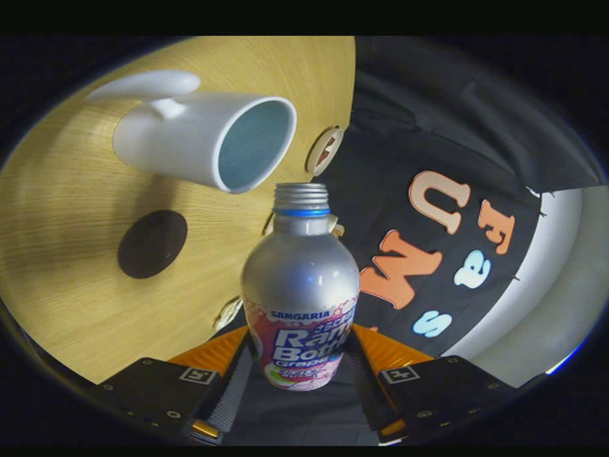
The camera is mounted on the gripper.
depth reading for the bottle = 0.096 metres
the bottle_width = 0.061 metres
